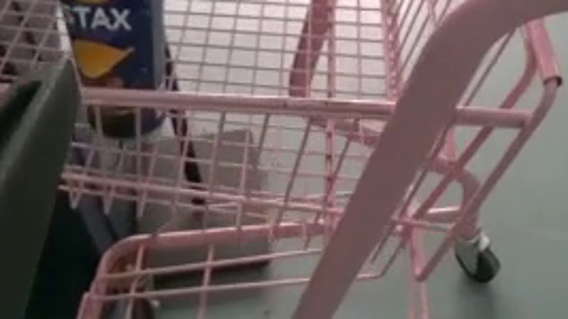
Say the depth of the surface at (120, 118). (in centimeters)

51.8

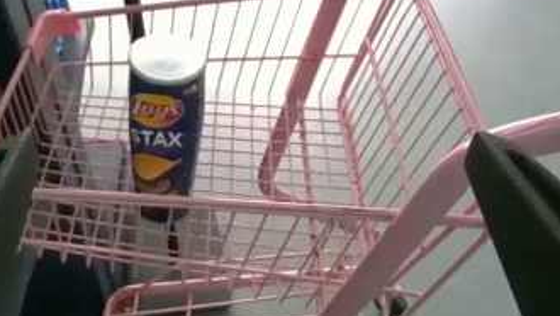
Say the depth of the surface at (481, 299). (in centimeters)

119.0

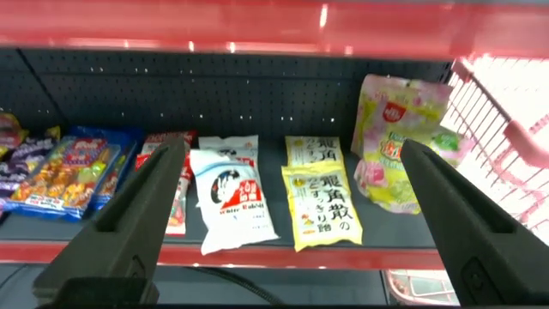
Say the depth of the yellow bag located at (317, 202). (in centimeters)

51.8

